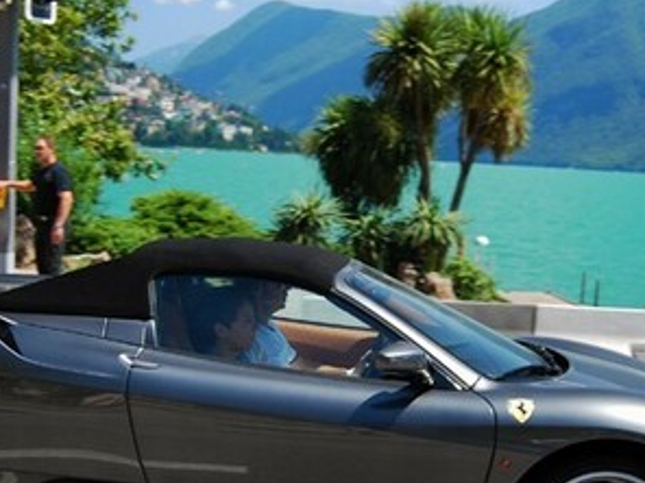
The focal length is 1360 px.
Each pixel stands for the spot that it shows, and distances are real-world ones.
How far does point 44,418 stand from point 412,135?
60.3 feet

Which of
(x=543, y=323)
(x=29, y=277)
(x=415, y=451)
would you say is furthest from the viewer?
(x=543, y=323)

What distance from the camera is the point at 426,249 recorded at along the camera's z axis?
776 inches

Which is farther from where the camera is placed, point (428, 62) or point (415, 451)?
point (428, 62)

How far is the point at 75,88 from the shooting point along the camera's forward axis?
2692 cm

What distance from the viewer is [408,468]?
4.83m

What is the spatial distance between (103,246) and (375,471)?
14733 millimetres

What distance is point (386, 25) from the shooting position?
22372mm

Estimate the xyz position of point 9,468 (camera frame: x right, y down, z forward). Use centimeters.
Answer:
(-115, 84, 493)

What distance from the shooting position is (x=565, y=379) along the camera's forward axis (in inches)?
208

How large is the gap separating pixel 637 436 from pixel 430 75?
1756 centimetres

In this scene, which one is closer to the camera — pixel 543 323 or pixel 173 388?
pixel 173 388

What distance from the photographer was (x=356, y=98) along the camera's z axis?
77.4ft

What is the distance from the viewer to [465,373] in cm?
503

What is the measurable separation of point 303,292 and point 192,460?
78 cm

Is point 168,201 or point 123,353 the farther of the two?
point 168,201

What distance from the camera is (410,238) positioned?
1979 cm

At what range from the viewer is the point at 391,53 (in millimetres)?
22461

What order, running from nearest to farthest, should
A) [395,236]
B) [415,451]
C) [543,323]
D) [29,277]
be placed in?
[415,451] → [29,277] → [543,323] → [395,236]

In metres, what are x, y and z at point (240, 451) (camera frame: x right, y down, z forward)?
(-0.29, 0.76, 4.85)

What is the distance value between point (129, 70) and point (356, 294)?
973 inches

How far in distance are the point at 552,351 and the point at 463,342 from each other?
2.73 ft

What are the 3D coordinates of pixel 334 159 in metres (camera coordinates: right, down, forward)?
(0.20, -1.38, 23.24)
